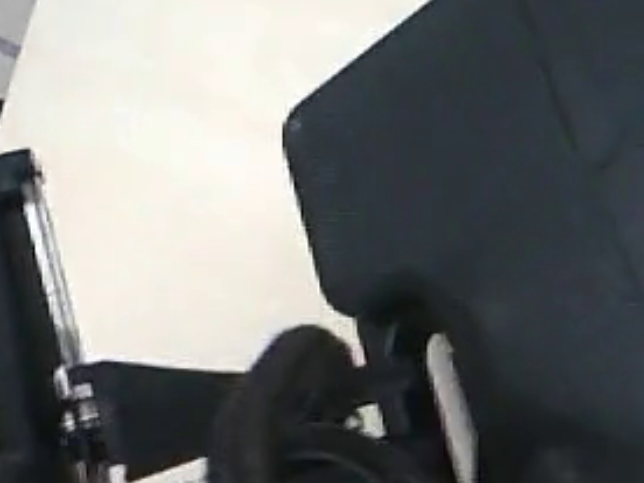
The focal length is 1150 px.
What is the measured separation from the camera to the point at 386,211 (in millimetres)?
373

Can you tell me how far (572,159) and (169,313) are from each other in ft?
0.833

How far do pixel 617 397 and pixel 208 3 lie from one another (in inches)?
13.19

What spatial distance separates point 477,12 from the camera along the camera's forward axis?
14.36 inches

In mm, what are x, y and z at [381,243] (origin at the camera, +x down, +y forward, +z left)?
(1, 372, -19)

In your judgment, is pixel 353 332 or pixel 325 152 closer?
pixel 325 152

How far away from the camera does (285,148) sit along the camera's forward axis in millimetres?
414

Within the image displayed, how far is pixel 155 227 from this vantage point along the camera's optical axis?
557mm

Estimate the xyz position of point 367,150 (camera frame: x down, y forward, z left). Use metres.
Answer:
(-0.030, 0.384, -0.015)

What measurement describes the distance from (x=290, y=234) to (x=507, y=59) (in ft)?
0.532

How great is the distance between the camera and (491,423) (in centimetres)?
33.1

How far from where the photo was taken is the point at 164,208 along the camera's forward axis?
0.555m

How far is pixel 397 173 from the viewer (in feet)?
1.225

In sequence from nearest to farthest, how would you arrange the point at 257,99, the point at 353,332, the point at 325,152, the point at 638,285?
1. the point at 638,285
2. the point at 325,152
3. the point at 353,332
4. the point at 257,99

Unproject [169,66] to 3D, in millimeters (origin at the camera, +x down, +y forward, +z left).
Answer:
(-88, 579, 77)

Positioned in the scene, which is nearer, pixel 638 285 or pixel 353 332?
pixel 638 285

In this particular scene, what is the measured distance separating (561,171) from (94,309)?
30.9 centimetres

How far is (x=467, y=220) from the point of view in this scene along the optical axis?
13.80 inches

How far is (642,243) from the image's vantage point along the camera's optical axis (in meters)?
0.309

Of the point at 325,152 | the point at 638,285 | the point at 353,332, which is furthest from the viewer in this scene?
the point at 353,332

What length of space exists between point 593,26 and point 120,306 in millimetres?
301

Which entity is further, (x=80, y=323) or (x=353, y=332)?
(x=80, y=323)

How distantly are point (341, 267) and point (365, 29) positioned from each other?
14.5 cm
